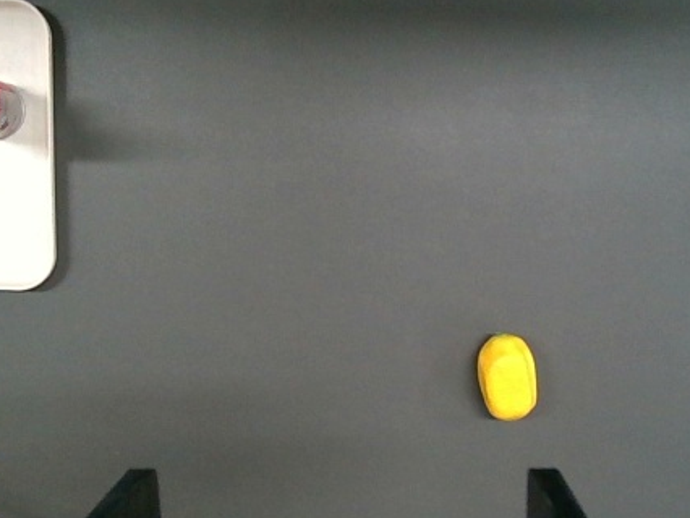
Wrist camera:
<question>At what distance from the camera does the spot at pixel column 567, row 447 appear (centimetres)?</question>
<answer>Roughly 59.1 cm.</answer>
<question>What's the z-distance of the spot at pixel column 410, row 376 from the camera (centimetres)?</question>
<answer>Roughly 59.3 cm.</answer>
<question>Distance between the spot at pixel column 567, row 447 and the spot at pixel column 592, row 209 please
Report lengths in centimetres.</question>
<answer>Roughly 23.0 cm.</answer>
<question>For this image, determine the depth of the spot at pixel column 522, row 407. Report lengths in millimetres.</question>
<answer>Roughly 552 mm.</answer>
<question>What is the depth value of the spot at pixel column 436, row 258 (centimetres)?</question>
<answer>Roughly 58.2 cm.</answer>
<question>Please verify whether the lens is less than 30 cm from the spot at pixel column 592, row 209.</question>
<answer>Nope.</answer>
